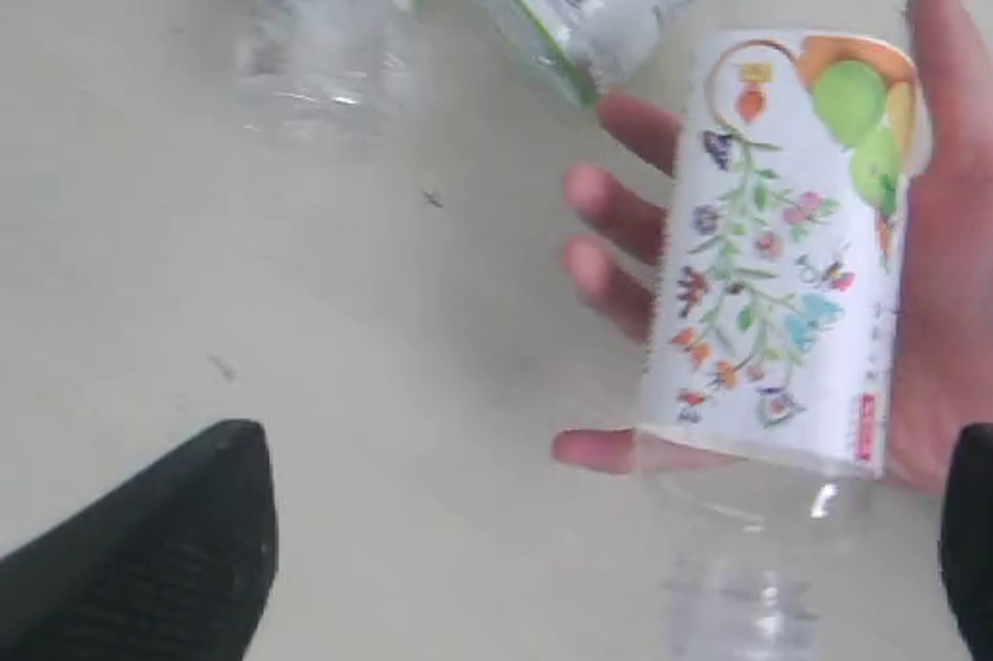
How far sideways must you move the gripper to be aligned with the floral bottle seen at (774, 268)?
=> 38 mm to the right
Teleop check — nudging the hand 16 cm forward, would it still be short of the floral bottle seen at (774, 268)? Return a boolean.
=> false
